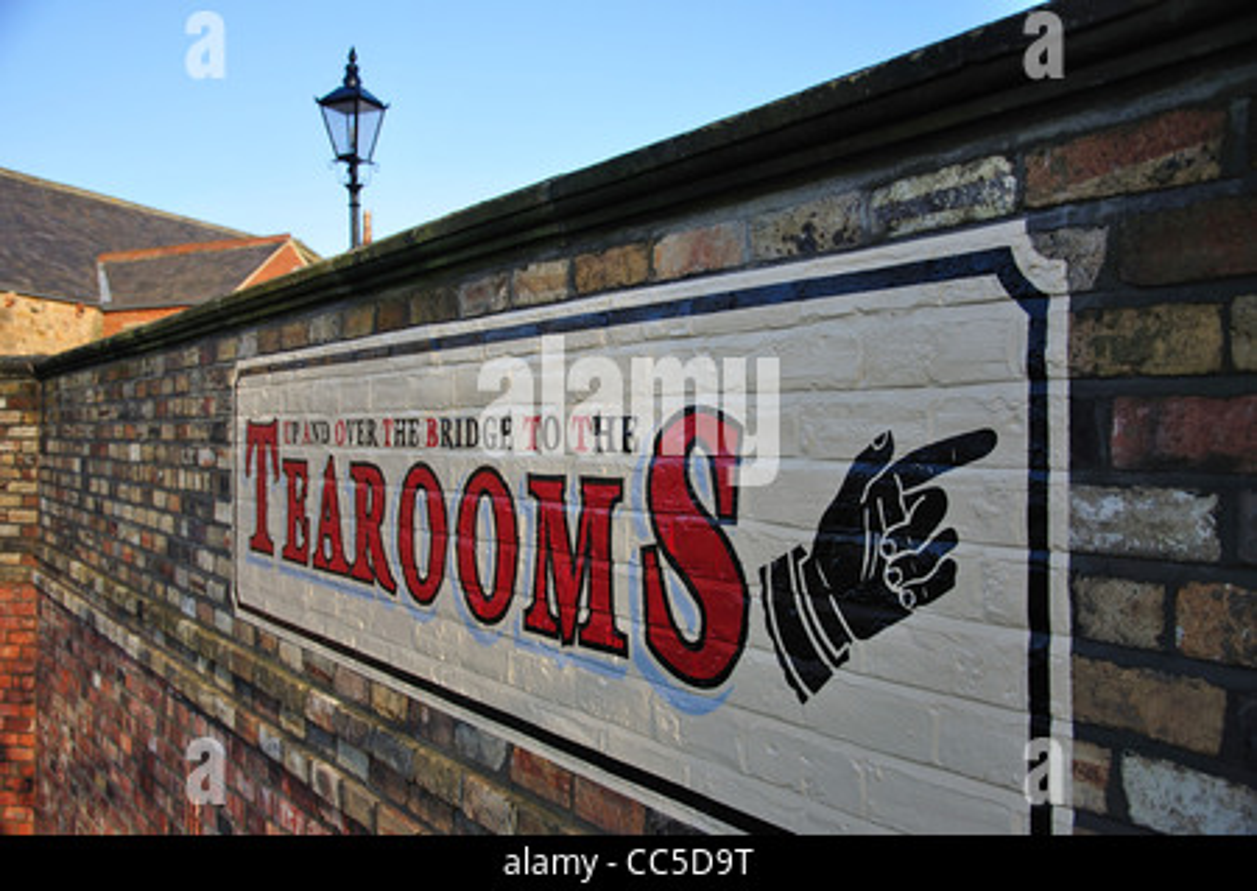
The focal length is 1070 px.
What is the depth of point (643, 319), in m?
1.374
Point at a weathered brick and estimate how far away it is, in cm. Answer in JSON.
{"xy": [1129, 157], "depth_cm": 95.8}
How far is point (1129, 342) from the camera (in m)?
0.952
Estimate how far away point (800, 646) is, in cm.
118.2
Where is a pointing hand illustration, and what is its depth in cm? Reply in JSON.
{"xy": [867, 557], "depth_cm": 112.0}
